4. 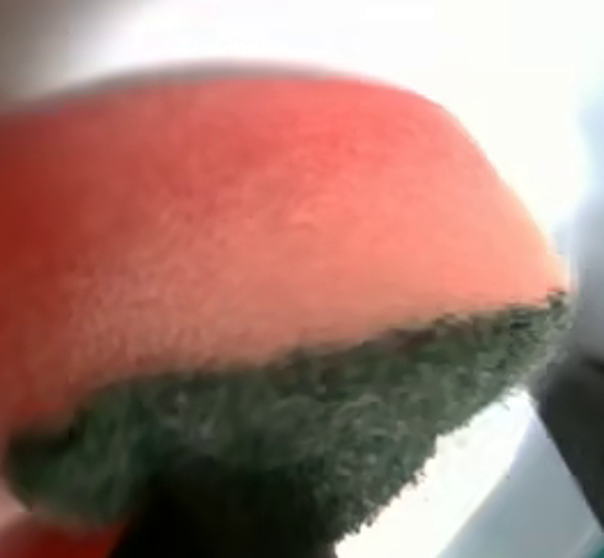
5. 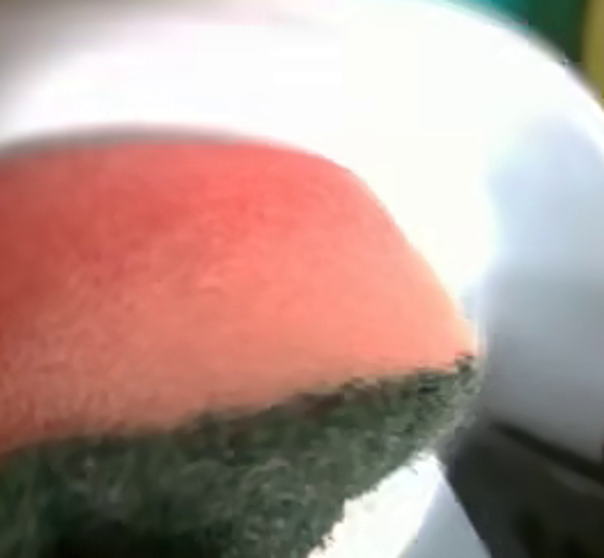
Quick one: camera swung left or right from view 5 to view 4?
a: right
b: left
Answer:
b: left
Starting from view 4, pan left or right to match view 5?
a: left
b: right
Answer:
b: right
